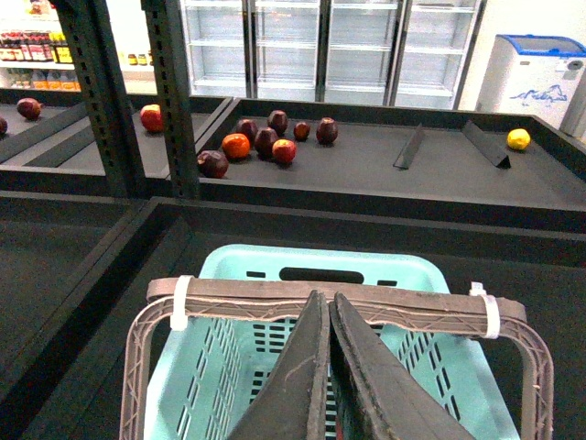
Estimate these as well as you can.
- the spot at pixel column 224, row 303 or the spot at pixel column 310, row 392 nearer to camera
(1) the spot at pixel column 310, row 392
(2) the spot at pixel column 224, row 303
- (1)
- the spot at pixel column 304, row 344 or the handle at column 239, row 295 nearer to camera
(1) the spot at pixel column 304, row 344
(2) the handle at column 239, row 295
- (1)
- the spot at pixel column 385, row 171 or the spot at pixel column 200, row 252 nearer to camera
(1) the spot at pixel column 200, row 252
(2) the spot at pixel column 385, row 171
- (1)
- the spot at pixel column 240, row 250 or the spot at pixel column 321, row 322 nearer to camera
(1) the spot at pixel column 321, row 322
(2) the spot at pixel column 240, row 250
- (1)
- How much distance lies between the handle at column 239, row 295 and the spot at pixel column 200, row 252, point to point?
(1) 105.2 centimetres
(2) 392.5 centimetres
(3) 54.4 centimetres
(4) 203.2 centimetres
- (3)
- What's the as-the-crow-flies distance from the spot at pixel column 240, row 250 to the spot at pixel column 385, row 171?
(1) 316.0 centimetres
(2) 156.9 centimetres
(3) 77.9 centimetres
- (3)
